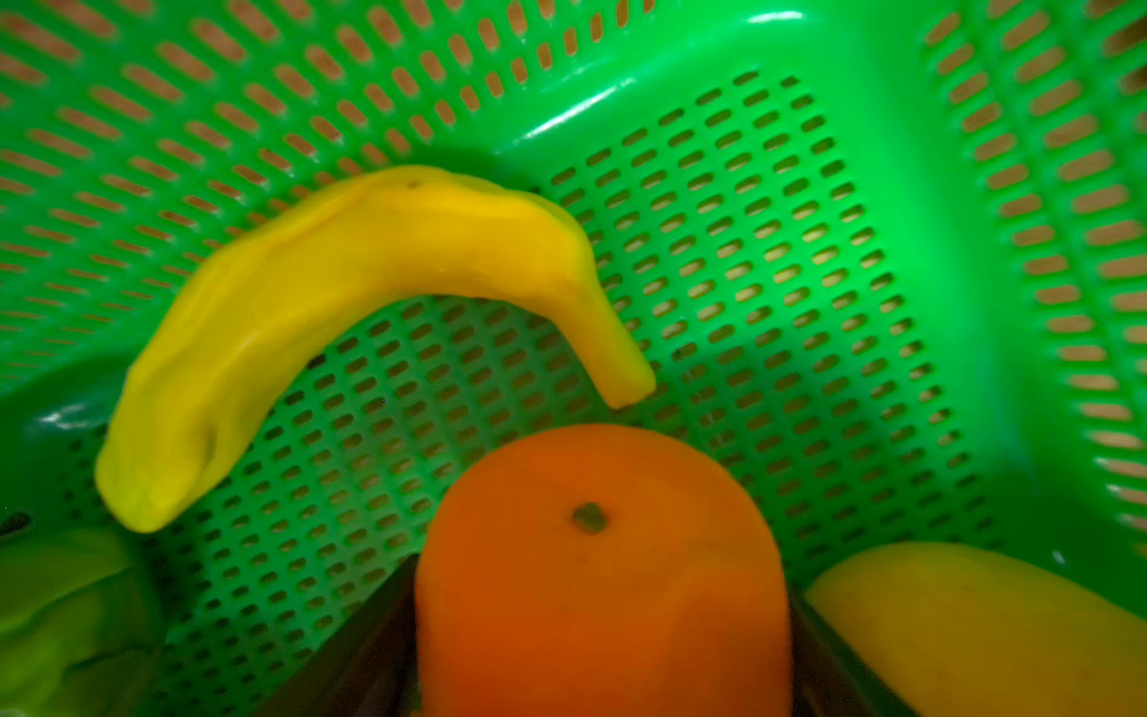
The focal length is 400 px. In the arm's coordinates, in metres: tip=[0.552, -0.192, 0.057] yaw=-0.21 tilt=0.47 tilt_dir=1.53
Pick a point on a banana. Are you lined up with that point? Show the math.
Banana: at (347, 279)
Spot straight below the gripper: (586, 525)
Gap right in the image: about -0.053 m
Gap up in the image: about 0.065 m
Image right, in the arm's axes = (cos(yaw), sin(yaw)) = (cos(-0.21), sin(-0.21)) = (0.978, -0.208)
Image up, in the arm's axes = (-sin(yaw), cos(yaw)) = (0.208, 0.978)
Move = gap right * image right + gap up * image up = -0.053 * (0.978, -0.208) + 0.065 * (0.208, 0.978) = (-0.038, 0.075) m
Target = tip + move = (0.552, -0.192) + (-0.038, 0.075) = (0.514, -0.117) m
Length of the move = sqrt((-0.038)^2 + 0.075^2) = 0.084 m
Lined up (within 0.02 m)? 0.084 >= 0.02, so no
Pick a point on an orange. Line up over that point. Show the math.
Orange: at (596, 484)
Spot straight below the gripper: (586, 525)
Gap right in the image: about 0.005 m
Gap up in the image: about 0.026 m
Image right, in the arm's axes = (cos(yaw), sin(yaw)) = (cos(-0.21), sin(-0.21)) = (0.978, -0.208)
Image up, in the arm's axes = (-sin(yaw), cos(yaw)) = (0.208, 0.978)
Move = gap right * image right + gap up * image up = 0.005 * (0.978, -0.208) + 0.026 * (0.208, 0.978) = (0.010, 0.024) m
Target = tip + move = (0.552, -0.192) + (0.010, 0.024) = (0.562, -0.168) m
Length of the move = sqrt(0.010^2 + 0.024^2) = 0.026 m
Already lined up (within 0.02 m)? 0.026 >= 0.02, so no
